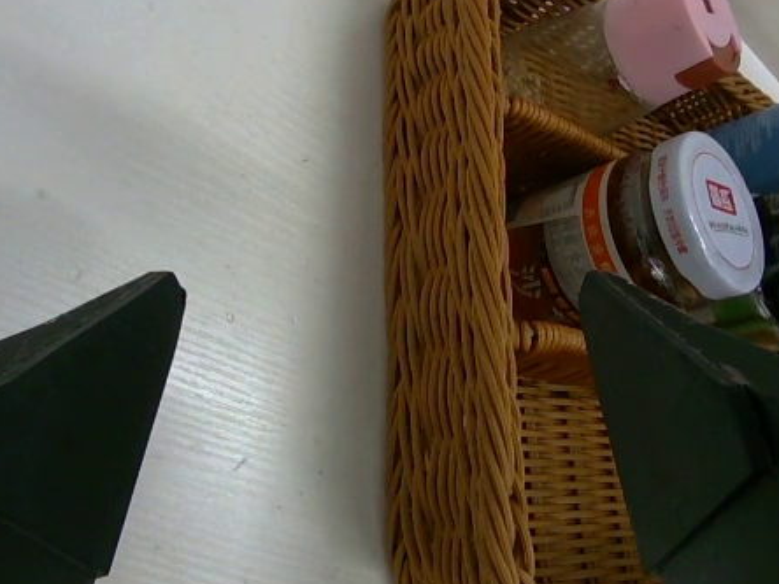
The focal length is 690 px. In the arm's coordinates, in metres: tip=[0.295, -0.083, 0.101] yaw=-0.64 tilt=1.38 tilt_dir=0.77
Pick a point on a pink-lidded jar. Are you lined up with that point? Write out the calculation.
Pink-lidded jar: at (600, 62)
Where the gripper would land, going straight down: (195, 358)
Gap right in the image ≈ 0.110 m
Gap up in the image ≈ 0.117 m
Image right, in the arm's axes = (cos(yaw), sin(yaw)) = (cos(-0.64), sin(-0.64)) = (0.802, -0.597)
Image up, in the arm's axes = (-sin(yaw), cos(yaw)) = (0.597, 0.802)
Move = gap right × image right + gap up × image up = 0.110 × (0.802, -0.597) + 0.117 × (0.597, 0.802) = (0.158, 0.028) m
Target = tip + move = (0.295, -0.083) + (0.158, 0.028) = (0.453, -0.055) m
Length of the move = √(0.158² + 0.028²) = 0.160 m
Lined up (within 0.02 m)? 0.160 ≥ 0.02, so no
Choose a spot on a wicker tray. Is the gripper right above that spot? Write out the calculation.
Wicker tray: at (507, 512)
Where the gripper would land, going straight down: (195, 358)
Gap right in the image ≈ 0.069 m
Gap up in the image ≈ -0.044 m
Image right, in the arm's axes = (cos(yaw), sin(yaw)) = (cos(-0.64), sin(-0.64)) = (0.802, -0.597)
Image up, in the arm's axes = (-sin(yaw), cos(yaw)) = (0.597, 0.802)
Move = gap right × image right + gap up × image up = 0.069 × (0.802, -0.597) + (-0.044) × (0.597, 0.802) = (0.029, -0.076) m
Target = tip + move = (0.295, -0.083) + (0.029, -0.076) = (0.324, -0.159) m
Length of the move = √(0.029² + (-0.076)²) = 0.081 m
Lined up (within 0.02 m)? 0.081 ≥ 0.02, so no
